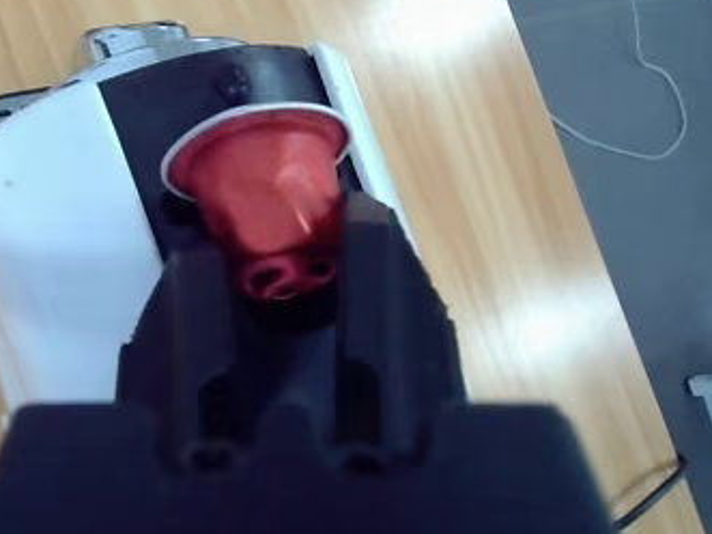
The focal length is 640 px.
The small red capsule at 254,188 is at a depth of 4.1 inches.
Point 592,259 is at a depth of 19.7 inches.
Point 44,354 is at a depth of 4.8 inches.
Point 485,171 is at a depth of 18.2 inches.
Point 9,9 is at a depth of 12.1 inches.
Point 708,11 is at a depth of 83.9 inches.
